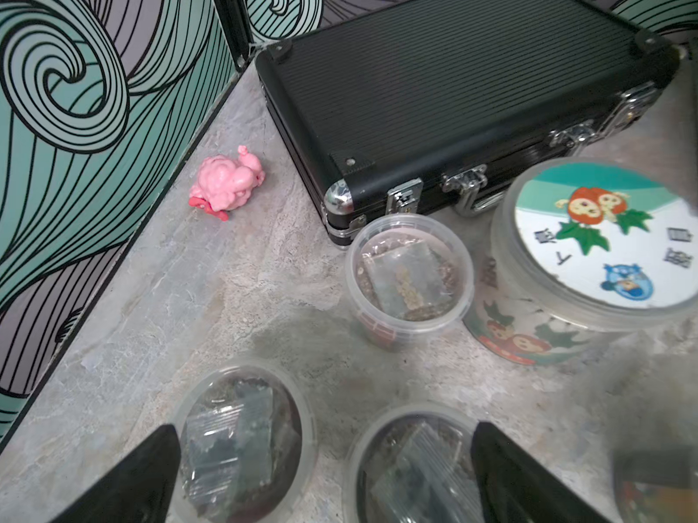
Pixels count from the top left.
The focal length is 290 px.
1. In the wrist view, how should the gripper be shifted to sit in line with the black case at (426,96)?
Right: 3.1 inches and up: 3.7 inches.
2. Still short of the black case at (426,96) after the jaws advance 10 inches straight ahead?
No.
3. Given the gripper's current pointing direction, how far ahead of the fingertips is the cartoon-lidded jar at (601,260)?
1.9 inches.
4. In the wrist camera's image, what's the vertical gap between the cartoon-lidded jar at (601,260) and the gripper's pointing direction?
Up: 1.4 inches.
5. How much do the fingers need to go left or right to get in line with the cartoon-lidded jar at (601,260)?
Right: 4.5 inches.
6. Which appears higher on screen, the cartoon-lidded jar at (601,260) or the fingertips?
The cartoon-lidded jar at (601,260).
